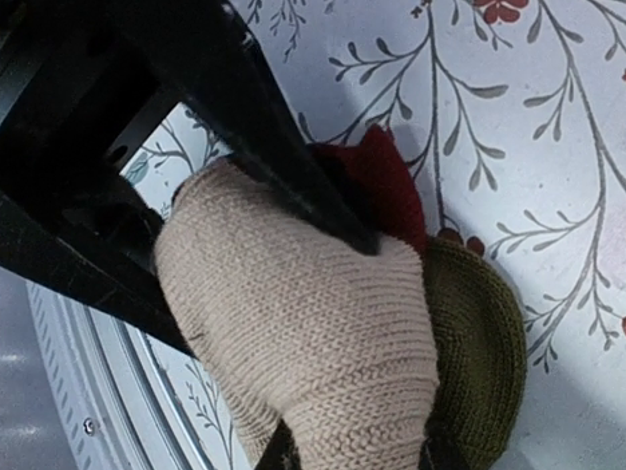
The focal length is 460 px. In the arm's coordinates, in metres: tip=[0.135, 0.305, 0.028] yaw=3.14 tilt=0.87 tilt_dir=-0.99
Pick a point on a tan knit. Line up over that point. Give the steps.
Tan knit: pixel (310, 331)
Spot straight below the gripper: (362, 427)
Error right in the picture ≈ 0.006 m, ignoring height (the point only appears left of the landing spot because of the viewpoint)
Error up in the picture ≈ 0.023 m
Picture right, in the arm's axes = (cos(yaw), sin(yaw)) = (cos(3.14), sin(3.14)) = (-1.000, 0.002)
Picture up, in the arm's axes = (-sin(yaw), cos(yaw)) = (-0.002, -1.000)
Move = error right * picture right + error up * picture up = 0.006 * (-1.000, 0.002) + 0.023 * (-0.002, -1.000) = (-0.006, -0.023) m
Target = tip + move = (0.135, 0.305) + (-0.006, -0.023) = (0.129, 0.282) m
Length of the move = sqrt((-0.006)^2 + (-0.023)^2) = 0.024 m
Lined up already (within 0.02 m)? 0.024 >= 0.02, so no
